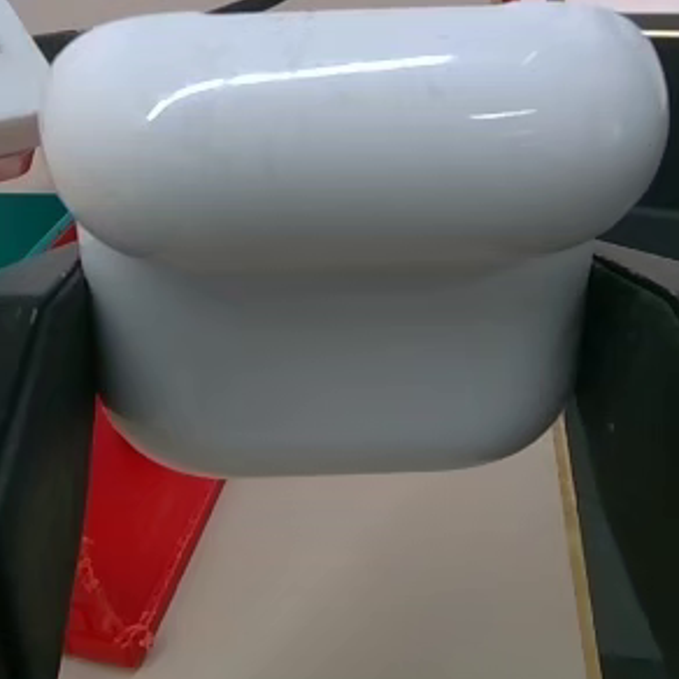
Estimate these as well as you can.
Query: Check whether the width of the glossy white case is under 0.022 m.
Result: Nope.
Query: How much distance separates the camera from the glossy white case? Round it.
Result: 0.08 m.
